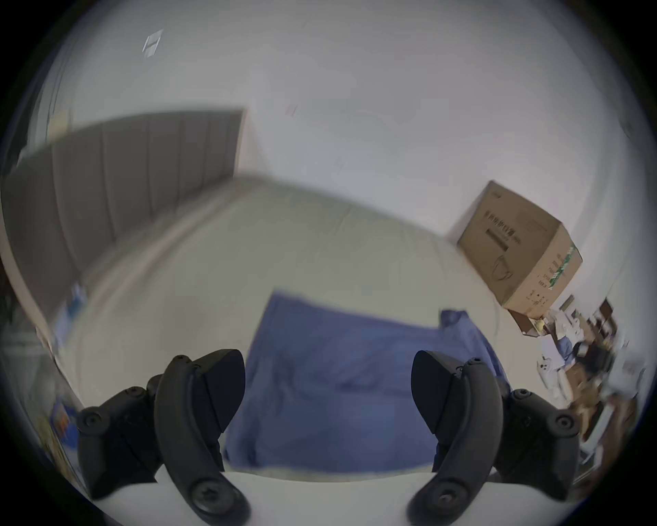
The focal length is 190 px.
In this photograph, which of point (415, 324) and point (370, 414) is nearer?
point (370, 414)

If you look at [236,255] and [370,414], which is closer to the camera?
[370,414]

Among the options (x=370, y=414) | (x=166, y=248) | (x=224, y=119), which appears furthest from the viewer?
(x=224, y=119)

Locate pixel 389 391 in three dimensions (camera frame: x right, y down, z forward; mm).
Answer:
(111, 232, 294)

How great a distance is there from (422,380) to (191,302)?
1.318 feet

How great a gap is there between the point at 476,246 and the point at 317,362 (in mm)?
1153

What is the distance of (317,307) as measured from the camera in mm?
413

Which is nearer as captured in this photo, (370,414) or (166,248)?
(370,414)

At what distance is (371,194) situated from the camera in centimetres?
105.3

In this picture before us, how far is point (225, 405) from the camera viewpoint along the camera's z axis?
0.218 feet

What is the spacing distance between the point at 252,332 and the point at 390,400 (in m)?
0.28

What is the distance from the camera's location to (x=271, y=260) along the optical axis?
1.598 feet

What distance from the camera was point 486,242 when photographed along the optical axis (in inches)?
34.40

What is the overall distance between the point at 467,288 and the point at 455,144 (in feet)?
2.60

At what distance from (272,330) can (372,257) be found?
41.9cm

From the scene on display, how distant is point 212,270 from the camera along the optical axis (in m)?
0.40

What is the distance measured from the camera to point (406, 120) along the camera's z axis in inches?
30.78

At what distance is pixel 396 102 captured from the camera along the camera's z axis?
2.391 feet

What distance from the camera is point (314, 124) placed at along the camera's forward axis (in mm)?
846

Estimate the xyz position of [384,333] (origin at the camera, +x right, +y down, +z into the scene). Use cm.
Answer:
(12.2, 15.2, 40.0)

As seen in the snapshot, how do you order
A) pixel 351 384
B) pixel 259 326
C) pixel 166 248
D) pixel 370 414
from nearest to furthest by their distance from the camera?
pixel 370 414, pixel 351 384, pixel 259 326, pixel 166 248

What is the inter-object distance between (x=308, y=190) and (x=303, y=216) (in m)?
0.35

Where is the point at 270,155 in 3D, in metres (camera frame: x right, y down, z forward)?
(-0.326, -0.609, 0.958)
